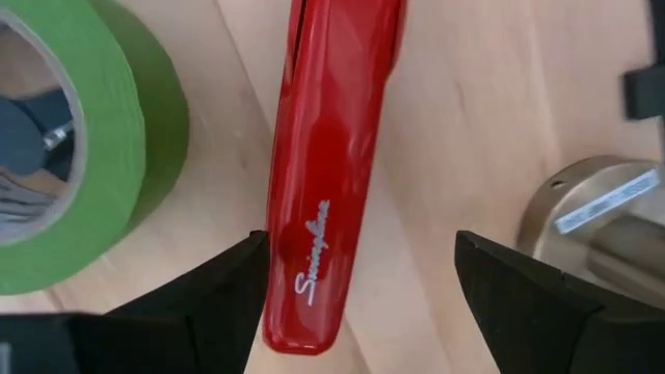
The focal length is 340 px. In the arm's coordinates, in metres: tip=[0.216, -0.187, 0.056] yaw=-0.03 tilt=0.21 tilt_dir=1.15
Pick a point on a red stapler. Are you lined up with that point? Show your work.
Red stapler: pixel (327, 156)
Spot straight below the gripper: (361, 239)
Offset right in the image ≈ -0.012 m
Offset up in the image ≈ 0.030 m
Image right, in the arm's axes = (cos(yaw), sin(yaw)) = (cos(-0.03), sin(-0.03)) = (1.000, -0.030)
Image up, in the arm's axes = (-sin(yaw), cos(yaw)) = (0.030, 1.000)
Move = offset right · image right + offset up · image up = -0.012 · (1.000, -0.030) + 0.030 · (0.030, 1.000) = (-0.011, 0.030) m
Target = tip + move = (0.216, -0.187) + (-0.011, 0.030) = (0.205, -0.157) m
Length of the move = √((-0.011)² + 0.030²) = 0.032 m
Lined up (within 0.02 m)? 0.032 ≥ 0.02, so no
